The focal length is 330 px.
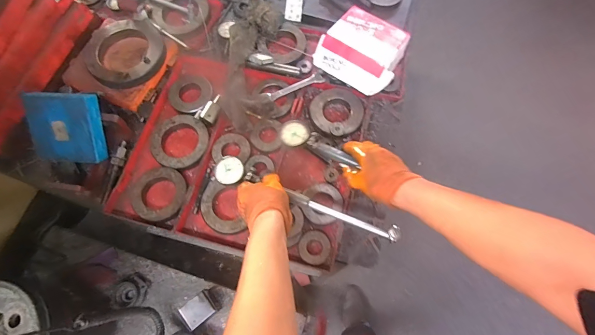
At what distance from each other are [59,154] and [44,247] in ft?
2.49

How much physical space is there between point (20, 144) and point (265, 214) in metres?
0.60

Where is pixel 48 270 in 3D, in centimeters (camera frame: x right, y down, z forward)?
(-82.9, 34.2, 109.3)

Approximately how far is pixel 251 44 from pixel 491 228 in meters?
0.61

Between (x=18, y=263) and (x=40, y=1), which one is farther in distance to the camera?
(x=18, y=263)

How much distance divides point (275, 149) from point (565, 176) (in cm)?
156.6

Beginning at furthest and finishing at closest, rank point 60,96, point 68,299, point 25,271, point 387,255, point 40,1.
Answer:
point 387,255 → point 25,271 → point 68,299 → point 40,1 → point 60,96

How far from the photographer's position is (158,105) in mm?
737

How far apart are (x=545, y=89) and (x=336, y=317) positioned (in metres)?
1.67

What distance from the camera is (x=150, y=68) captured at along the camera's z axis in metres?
0.71

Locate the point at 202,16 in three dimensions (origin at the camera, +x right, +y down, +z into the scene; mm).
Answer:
(-231, -368, 804)

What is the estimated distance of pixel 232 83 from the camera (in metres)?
0.71

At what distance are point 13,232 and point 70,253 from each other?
7.12 inches

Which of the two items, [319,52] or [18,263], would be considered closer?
[319,52]

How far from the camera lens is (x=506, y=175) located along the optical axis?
160.7 centimetres

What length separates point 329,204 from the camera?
2.121 ft

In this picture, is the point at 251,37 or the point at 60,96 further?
the point at 251,37

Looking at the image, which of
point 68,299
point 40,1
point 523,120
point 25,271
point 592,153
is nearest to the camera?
point 40,1

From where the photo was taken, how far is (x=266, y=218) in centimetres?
45.9

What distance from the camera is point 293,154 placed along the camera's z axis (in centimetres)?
69.3

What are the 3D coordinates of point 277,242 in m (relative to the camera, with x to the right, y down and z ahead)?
(-0.027, 0.102, 0.445)

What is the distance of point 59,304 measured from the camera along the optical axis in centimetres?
91.9

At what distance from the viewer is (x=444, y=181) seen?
158.7cm
